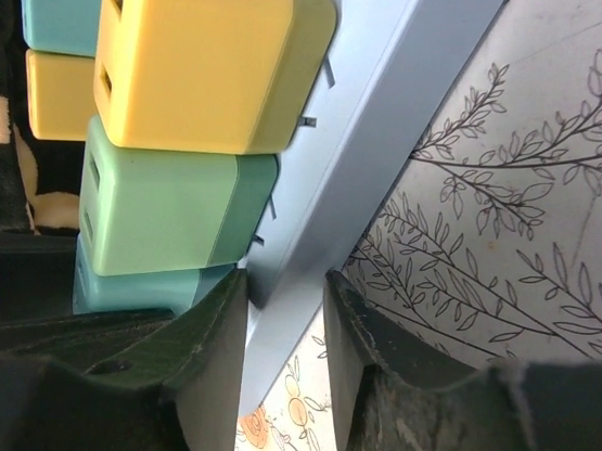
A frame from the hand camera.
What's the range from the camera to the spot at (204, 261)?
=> 13.8cm
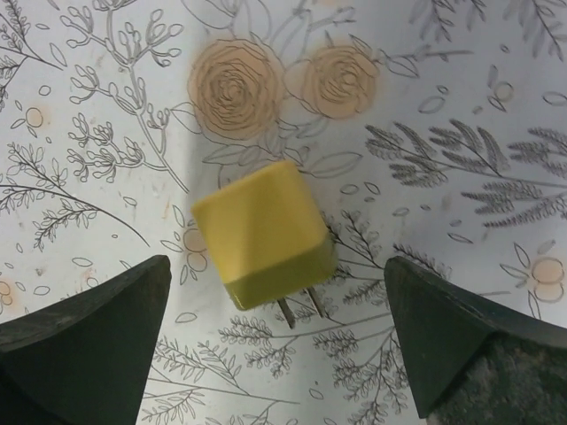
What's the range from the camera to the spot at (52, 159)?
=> 17.4cm
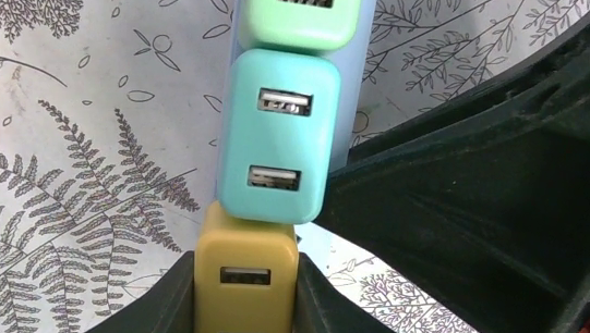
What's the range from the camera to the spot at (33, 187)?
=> 17.4cm
